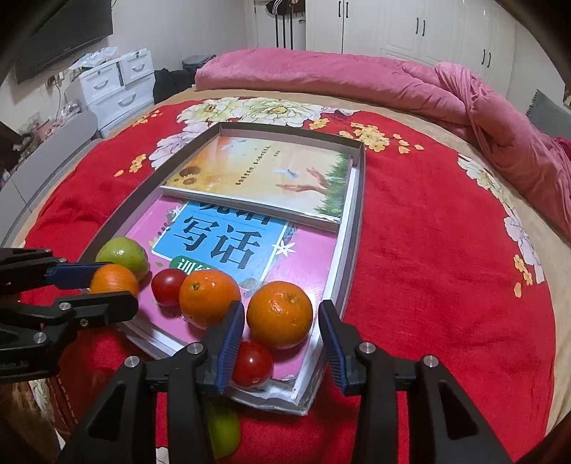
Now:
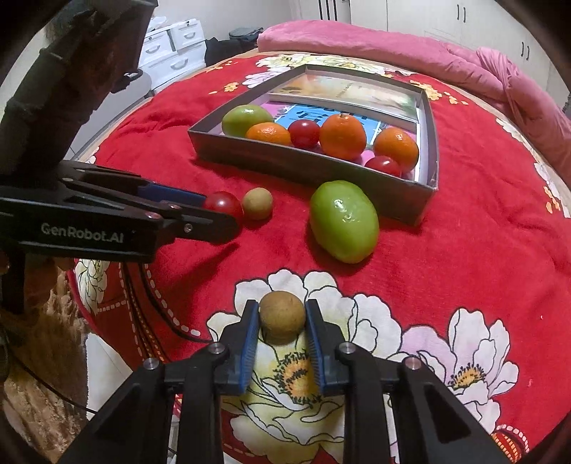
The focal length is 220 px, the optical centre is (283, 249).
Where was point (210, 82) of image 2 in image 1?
[125, 150]
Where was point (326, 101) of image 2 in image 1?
[220, 198]
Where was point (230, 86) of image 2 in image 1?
[136, 163]
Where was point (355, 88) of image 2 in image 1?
[271, 157]
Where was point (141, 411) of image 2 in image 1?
on the gripper
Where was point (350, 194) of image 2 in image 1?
hidden
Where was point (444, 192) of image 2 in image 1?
hidden
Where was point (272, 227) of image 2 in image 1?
hidden
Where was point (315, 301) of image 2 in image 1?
out of view
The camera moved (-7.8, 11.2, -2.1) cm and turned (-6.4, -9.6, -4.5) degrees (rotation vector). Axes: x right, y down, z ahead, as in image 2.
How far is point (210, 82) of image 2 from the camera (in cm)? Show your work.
In image 1: (125, 150)
Lens distortion: too large to triangulate
Depth by eye ≈ 34.9 cm
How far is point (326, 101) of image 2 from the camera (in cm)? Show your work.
In image 1: (220, 198)
Lens distortion: too large to triangulate
Depth by eye ≈ 22.9 cm
